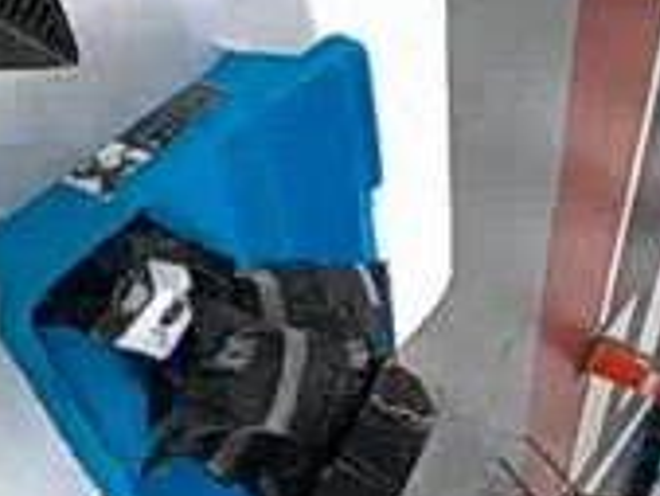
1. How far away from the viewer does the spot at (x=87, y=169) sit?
I'd say 416 mm.
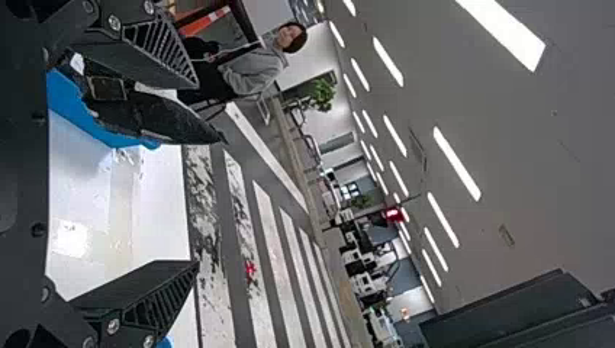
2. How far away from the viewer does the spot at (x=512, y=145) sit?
I'd say 3048 mm.
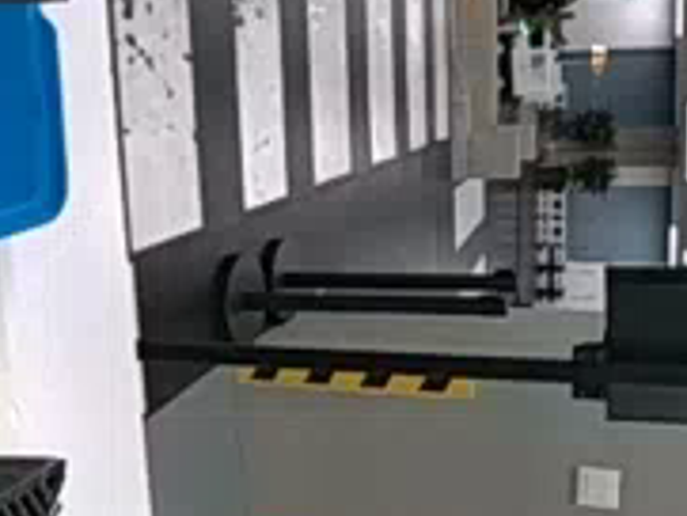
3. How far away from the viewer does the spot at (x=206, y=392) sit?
I'd say 2544 mm.
